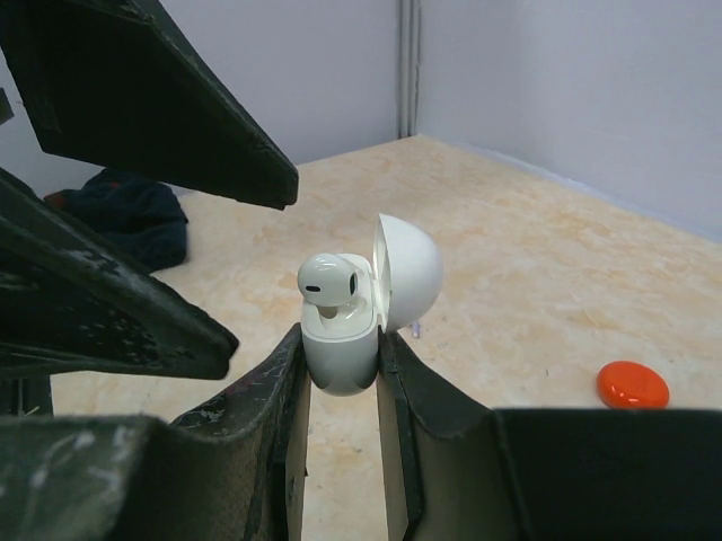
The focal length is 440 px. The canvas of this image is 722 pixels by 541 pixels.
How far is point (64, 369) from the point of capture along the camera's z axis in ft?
0.286

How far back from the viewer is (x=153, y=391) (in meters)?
0.374

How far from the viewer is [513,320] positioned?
1.412 feet

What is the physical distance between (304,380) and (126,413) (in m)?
0.306

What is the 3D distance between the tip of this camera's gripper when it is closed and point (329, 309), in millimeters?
35

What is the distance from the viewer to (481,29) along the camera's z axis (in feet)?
2.420

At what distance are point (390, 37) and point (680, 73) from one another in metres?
0.517

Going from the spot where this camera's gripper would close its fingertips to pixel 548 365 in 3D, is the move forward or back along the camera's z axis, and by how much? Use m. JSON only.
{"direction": "forward", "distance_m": 0.231}

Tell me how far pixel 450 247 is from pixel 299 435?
1.519 feet

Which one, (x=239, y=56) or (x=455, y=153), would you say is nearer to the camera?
(x=239, y=56)

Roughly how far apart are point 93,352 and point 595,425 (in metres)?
0.085

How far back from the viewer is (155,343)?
81 millimetres

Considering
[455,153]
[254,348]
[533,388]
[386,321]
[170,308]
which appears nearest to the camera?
[170,308]

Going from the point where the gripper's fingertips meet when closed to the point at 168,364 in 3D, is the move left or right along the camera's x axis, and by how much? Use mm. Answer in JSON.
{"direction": "left", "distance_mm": 34}

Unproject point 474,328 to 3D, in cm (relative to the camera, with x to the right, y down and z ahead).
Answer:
(10.9, 5.2, 42.3)

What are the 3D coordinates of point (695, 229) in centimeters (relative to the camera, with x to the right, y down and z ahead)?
(42.4, -5.7, 55.3)

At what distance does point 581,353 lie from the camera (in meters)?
0.390

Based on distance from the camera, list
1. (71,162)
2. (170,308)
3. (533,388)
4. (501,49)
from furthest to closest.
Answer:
(501,49) → (71,162) → (533,388) → (170,308)

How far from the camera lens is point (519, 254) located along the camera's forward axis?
52.9 centimetres

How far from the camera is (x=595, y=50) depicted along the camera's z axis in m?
0.593

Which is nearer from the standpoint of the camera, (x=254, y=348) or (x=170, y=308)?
(x=170, y=308)

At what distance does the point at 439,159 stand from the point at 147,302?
778 millimetres

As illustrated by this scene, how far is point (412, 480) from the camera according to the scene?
0.066m

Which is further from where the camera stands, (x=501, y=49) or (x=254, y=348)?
(x=501, y=49)

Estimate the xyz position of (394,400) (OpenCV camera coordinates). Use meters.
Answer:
(0.007, 0.025, 0.087)

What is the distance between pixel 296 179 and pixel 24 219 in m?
0.073

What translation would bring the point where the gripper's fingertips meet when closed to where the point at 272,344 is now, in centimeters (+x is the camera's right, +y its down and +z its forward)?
(-8.0, 4.6, 26.8)
